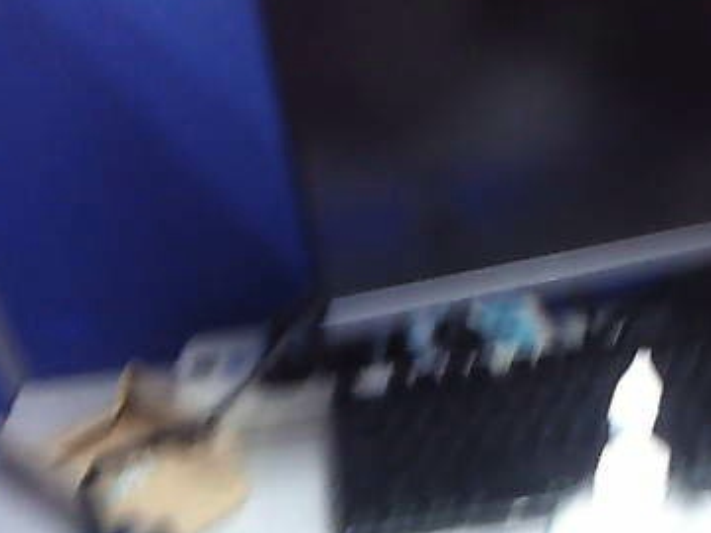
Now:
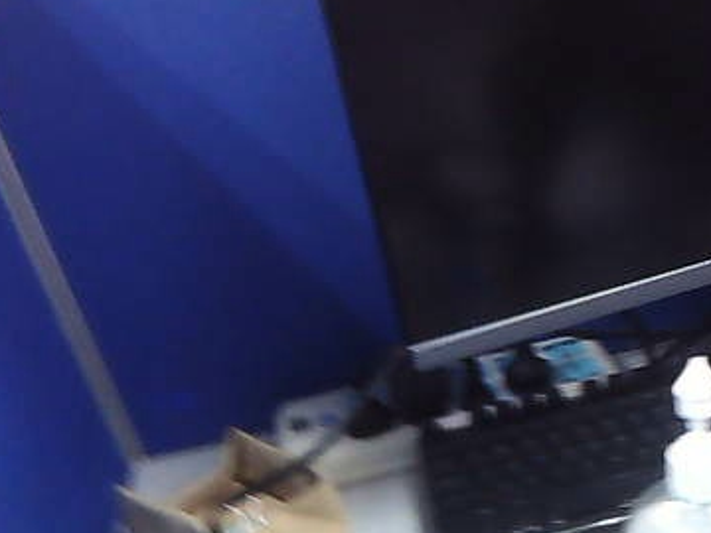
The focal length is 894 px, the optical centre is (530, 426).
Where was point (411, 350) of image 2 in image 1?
[332, 303]
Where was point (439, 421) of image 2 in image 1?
[360, 376]
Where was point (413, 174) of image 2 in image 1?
[341, 110]
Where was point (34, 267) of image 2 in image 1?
out of view
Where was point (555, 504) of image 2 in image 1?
[477, 480]
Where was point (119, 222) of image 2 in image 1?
[10, 120]
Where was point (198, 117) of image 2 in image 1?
[106, 9]
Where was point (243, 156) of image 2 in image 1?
[157, 59]
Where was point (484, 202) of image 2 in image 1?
[421, 149]
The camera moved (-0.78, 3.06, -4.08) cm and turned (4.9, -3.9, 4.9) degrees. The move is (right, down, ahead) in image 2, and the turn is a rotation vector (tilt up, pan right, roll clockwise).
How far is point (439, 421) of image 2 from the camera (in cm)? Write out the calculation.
Match in image 1: (360, 376)
Lens distortion: small
Without the rotation = (360, 376) rotated by (-4.9, 3.9, -4.9) degrees = (422, 465)
Parallax in y = 465 − 421 = 44 px
Pixels from centre = 465 − 426 = 39 px
Depth = (focal length × move down − pixels from centre × move ahead) ÷ parallax = (894 × 3.06 − 39 × (-4.08)) ÷ 44 = (2735.64 − (-159.12)) ÷ 44 = 2894.76 ÷ 44 = 65.8 cm
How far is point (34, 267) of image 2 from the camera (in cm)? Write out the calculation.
Match in image 1: out of view, so can't triangulate
Depth ≈ 64.4 cm
